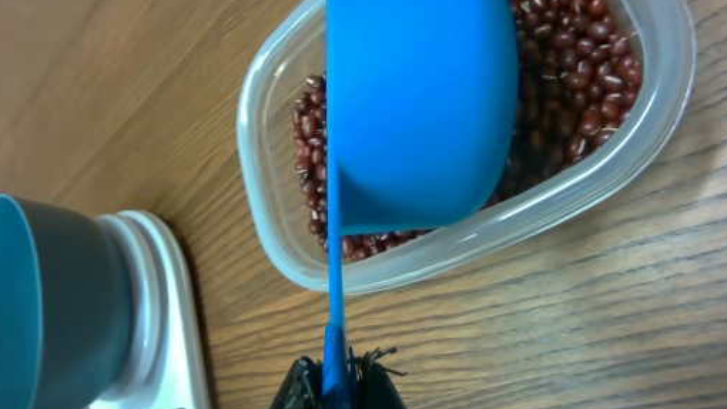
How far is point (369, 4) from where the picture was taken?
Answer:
About 10.6 centimetres.
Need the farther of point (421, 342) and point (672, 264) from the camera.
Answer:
Point (421, 342).
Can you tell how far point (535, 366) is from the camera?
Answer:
About 19.3 centimetres.
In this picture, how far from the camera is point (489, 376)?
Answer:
About 20.5 centimetres.
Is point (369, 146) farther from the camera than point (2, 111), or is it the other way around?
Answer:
Point (2, 111).
